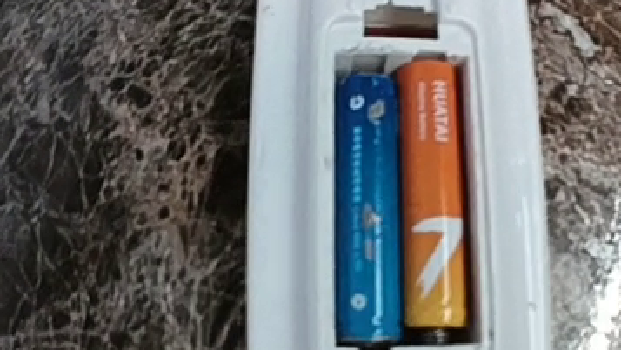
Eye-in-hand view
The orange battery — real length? 4cm
